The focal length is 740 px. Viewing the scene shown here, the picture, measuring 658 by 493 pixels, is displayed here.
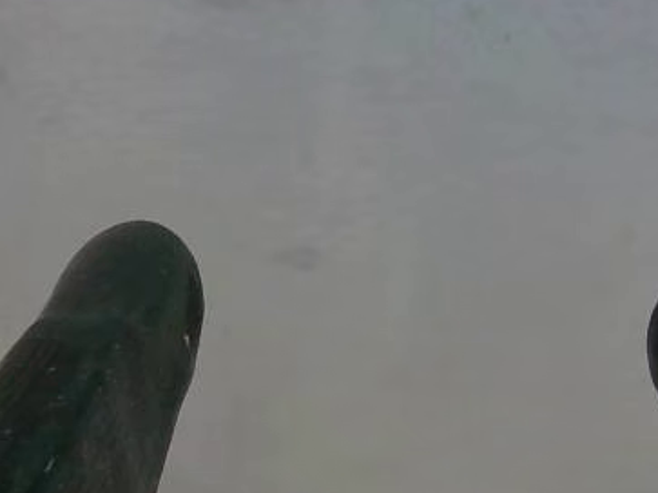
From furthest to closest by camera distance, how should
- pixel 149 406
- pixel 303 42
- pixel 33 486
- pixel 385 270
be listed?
pixel 385 270 → pixel 303 42 → pixel 149 406 → pixel 33 486

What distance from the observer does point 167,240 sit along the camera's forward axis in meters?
0.10

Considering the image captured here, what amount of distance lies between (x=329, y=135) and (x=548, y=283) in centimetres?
15.9

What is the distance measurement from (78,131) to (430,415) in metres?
0.28

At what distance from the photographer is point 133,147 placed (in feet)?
1.33

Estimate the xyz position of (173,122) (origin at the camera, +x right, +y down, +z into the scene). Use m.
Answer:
(-0.082, -0.066, 0.398)

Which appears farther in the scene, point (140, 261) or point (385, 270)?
point (385, 270)

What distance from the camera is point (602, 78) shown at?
0.38 m

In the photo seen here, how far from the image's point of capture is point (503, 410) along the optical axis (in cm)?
47.6

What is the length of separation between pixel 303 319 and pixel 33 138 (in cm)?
18.1

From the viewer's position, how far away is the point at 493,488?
505mm

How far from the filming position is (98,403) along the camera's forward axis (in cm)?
6.9

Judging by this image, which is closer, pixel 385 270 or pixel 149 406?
pixel 149 406

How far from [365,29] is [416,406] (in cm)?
24.1

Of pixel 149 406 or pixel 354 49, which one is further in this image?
pixel 354 49

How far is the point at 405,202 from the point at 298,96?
3.29 inches

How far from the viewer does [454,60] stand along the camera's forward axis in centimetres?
37.9

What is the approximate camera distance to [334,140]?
0.40 metres

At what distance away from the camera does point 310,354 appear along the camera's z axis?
18.15 inches

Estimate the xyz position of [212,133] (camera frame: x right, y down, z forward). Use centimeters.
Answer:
(-6.2, -6.1, 40.0)

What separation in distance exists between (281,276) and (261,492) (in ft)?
0.56

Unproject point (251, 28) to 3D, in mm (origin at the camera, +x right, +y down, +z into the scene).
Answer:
(-39, -111, 375)

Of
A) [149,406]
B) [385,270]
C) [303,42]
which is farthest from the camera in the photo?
[385,270]
